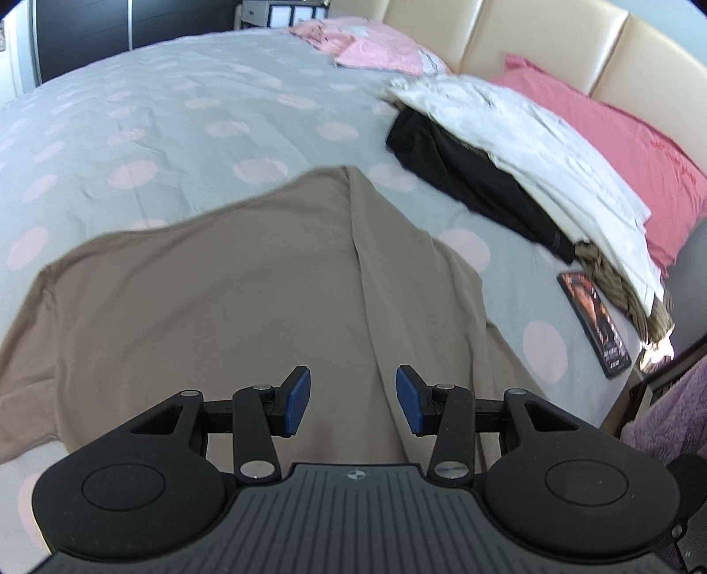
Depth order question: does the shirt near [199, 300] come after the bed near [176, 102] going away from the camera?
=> no
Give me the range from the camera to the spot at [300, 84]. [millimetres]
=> 639 millimetres
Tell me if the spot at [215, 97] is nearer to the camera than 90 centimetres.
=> yes
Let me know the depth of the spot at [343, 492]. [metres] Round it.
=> 0.05 metres
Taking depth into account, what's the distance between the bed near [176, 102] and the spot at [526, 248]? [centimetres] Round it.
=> 69 centimetres
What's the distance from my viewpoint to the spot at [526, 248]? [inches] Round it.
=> 16 inches
